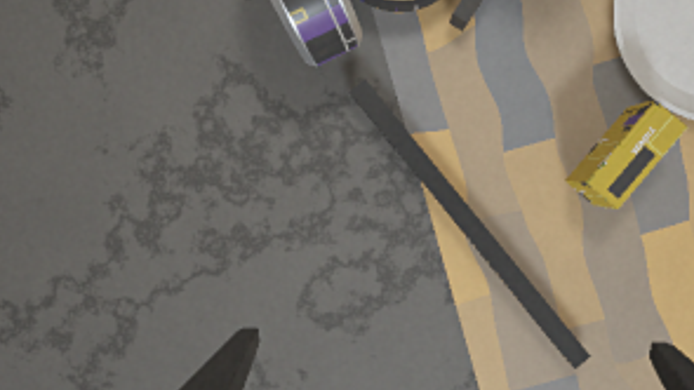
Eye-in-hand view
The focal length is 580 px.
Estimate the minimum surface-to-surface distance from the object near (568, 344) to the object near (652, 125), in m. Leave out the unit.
0.057

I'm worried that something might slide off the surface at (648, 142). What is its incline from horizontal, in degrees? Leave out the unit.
0

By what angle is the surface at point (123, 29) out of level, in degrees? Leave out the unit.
0

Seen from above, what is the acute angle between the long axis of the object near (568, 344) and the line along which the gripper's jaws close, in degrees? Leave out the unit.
50

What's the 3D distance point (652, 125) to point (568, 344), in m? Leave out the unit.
0.136

